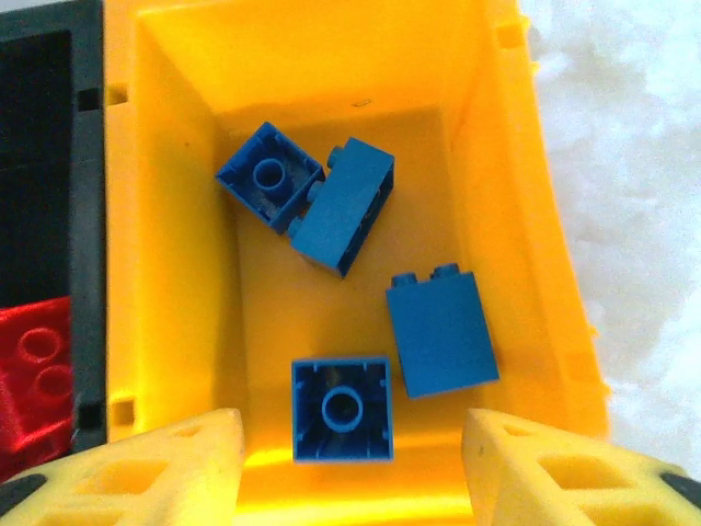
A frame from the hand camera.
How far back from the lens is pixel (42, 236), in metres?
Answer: Roughly 0.201 m
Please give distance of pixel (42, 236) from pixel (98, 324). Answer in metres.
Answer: Roughly 0.121 m
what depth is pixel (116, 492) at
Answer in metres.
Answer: Roughly 0.069 m
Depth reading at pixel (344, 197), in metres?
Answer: Roughly 0.158 m
